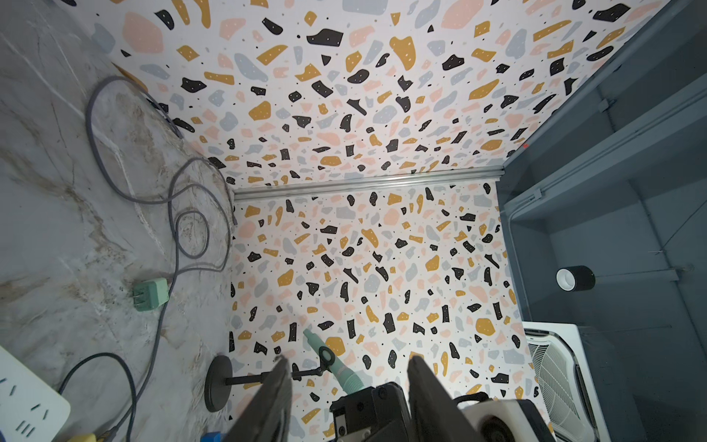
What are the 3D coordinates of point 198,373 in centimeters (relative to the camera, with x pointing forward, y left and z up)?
(54.0, 32.9, -29.2)

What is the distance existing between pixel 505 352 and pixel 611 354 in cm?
190.4

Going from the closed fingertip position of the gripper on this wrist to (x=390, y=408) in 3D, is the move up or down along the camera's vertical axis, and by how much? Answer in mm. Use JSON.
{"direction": "down", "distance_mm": 75}

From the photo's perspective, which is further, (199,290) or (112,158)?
(199,290)

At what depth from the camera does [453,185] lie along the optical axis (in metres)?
0.917

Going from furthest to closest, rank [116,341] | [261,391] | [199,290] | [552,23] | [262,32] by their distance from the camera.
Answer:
[199,290] → [552,23] → [262,32] → [116,341] → [261,391]

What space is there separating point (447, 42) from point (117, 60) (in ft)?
1.847

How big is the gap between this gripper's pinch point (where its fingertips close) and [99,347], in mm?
419

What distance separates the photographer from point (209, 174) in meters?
0.653

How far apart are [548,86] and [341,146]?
1.680 ft

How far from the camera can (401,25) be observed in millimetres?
412

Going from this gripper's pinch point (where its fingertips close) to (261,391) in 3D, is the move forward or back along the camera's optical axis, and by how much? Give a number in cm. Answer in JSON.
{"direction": "back", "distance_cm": 2.0}

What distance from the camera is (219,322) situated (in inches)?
25.63

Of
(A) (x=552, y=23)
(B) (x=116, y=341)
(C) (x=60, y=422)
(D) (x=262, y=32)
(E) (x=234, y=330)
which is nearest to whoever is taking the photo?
(C) (x=60, y=422)

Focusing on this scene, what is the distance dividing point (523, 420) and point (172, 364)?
0.555m

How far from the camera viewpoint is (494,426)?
144 millimetres

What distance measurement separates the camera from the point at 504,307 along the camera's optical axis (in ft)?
2.824

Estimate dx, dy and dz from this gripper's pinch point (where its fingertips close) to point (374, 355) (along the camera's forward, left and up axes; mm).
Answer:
(693, -80, -323)

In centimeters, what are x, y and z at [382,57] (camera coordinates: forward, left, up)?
(46.0, -6.1, 30.0)

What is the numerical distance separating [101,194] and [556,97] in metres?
0.947

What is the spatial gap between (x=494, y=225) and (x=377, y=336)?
22.22 inches

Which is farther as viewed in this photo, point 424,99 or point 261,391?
point 424,99

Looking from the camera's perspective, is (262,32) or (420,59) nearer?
(262,32)

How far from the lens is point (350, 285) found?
825mm

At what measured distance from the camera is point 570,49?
0.498 m

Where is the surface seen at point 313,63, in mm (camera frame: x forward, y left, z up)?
(455, 66, 285)

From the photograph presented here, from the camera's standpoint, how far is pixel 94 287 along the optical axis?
1.085 feet
